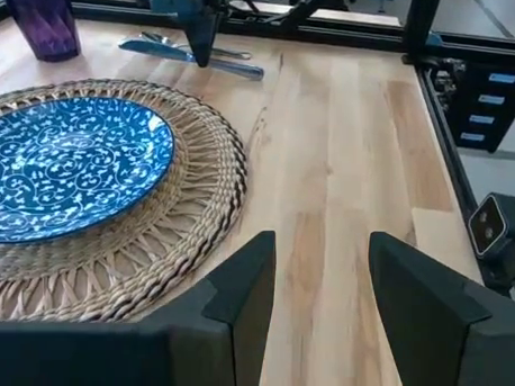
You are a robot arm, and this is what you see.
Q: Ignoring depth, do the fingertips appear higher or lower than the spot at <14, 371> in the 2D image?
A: higher
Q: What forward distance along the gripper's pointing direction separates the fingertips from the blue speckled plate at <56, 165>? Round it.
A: 26 centimeters
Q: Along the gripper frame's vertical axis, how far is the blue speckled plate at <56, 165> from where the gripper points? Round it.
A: down by 5 centimeters
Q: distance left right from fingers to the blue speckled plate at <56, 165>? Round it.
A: left by 25 centimeters
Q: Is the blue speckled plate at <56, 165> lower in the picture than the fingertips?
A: no
